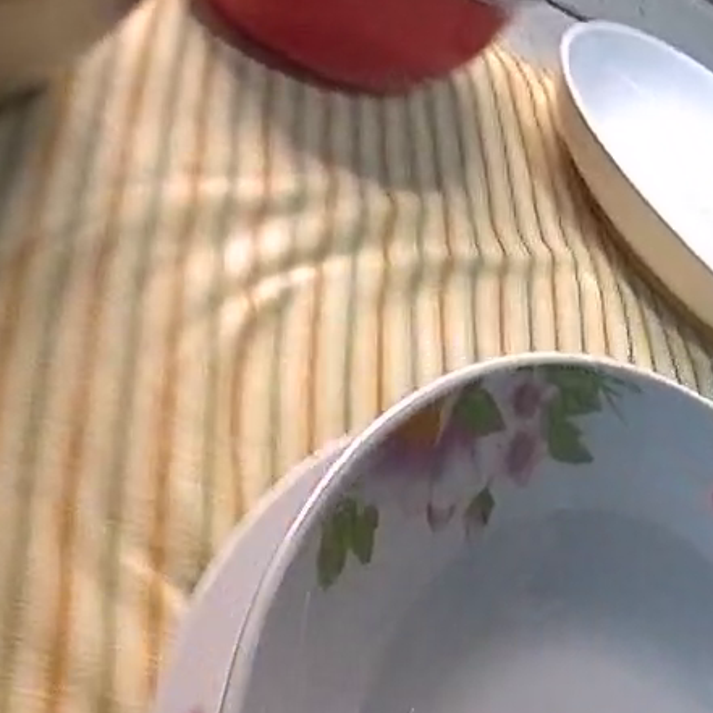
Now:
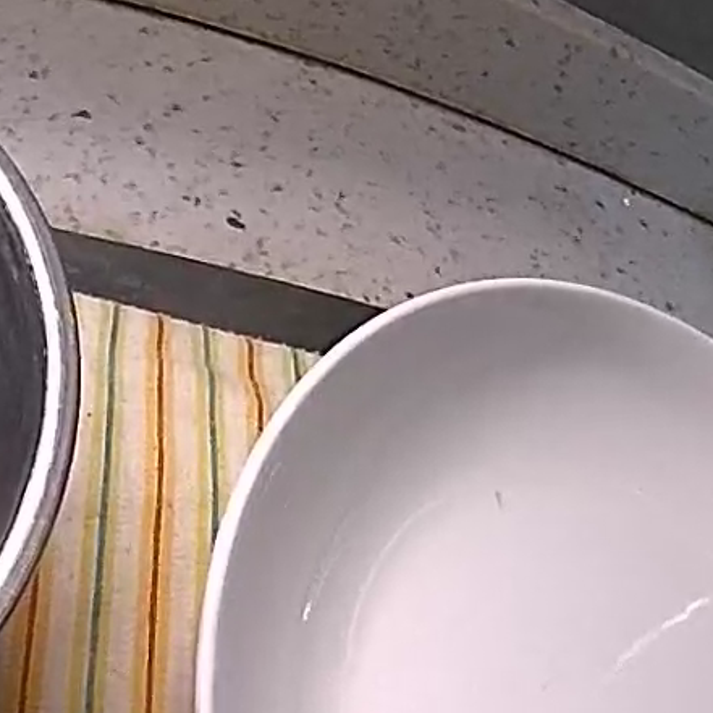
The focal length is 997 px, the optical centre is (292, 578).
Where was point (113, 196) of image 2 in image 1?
hidden
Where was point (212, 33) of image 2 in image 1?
out of view
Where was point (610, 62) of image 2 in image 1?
out of view
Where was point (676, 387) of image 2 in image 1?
out of view
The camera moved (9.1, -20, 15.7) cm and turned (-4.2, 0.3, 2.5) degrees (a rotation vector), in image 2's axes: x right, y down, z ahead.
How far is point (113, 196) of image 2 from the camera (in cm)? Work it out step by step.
In image 1: hidden, so can't triangulate
Depth by eye: about 22.2 cm
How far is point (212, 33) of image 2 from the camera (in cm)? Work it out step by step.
In image 1: out of view, so can't triangulate
Depth by eye: about 25.9 cm
